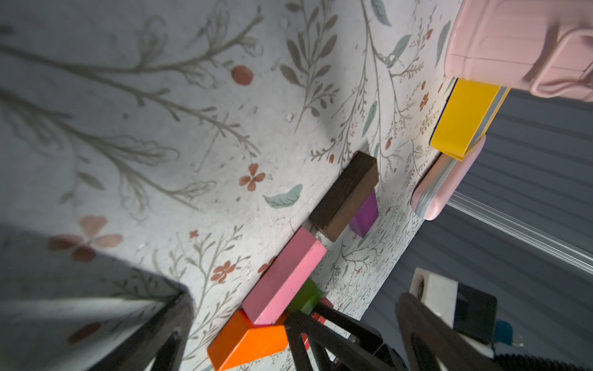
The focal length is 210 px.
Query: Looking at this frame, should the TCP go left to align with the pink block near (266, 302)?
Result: yes
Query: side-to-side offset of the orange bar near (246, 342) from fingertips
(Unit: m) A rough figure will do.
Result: left by 0.03m
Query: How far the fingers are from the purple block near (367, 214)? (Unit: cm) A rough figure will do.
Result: 11cm
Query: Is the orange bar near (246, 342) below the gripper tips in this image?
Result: yes
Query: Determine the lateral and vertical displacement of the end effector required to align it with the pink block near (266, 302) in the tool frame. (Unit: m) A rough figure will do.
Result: left by 0.02m and down by 0.03m
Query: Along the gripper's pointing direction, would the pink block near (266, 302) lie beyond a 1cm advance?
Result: yes
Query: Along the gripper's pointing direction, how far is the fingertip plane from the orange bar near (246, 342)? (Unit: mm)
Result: 10mm
